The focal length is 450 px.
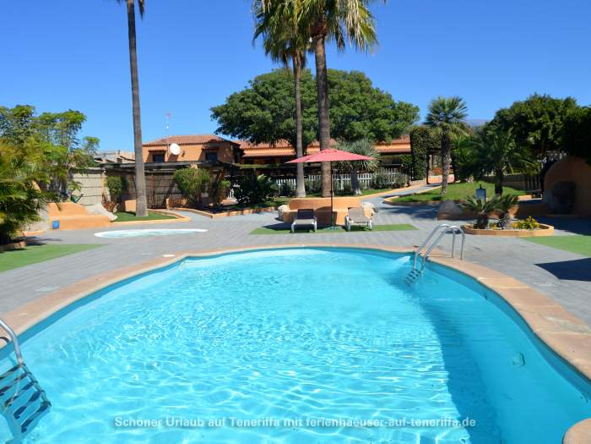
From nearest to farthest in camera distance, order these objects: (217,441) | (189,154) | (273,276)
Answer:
(217,441), (273,276), (189,154)

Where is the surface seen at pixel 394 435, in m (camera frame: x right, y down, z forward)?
(0.74, 1.58, 3.37)

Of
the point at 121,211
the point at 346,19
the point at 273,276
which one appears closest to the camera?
the point at 273,276

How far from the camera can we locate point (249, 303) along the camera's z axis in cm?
704

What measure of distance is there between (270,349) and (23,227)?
1103cm

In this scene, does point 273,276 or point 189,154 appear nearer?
point 273,276

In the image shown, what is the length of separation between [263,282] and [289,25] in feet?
38.4

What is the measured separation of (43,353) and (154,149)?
136ft

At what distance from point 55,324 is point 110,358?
1156 mm

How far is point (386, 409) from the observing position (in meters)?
3.72

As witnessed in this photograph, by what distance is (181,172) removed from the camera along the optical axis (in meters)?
25.8

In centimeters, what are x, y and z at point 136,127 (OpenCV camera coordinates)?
(-741, -441, 2109)

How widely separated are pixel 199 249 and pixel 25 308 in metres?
5.63

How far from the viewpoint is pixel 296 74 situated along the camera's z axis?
23.2 meters

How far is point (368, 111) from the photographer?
117 ft

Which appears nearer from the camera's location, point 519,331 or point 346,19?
point 519,331

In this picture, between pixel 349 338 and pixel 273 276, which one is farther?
pixel 273 276

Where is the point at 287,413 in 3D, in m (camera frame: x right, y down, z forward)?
(-0.07, 1.58, 3.74)

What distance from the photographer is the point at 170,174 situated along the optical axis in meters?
28.2

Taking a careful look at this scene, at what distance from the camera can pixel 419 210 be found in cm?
2086

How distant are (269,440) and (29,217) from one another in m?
11.0

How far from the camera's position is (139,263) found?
932 cm

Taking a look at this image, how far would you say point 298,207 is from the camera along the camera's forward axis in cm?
1627
